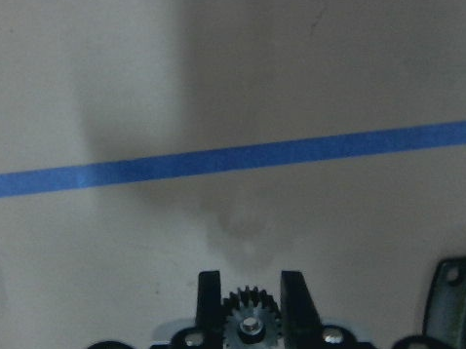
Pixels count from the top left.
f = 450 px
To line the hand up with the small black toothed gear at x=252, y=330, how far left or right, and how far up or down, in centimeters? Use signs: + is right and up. (0.1, -0.8)
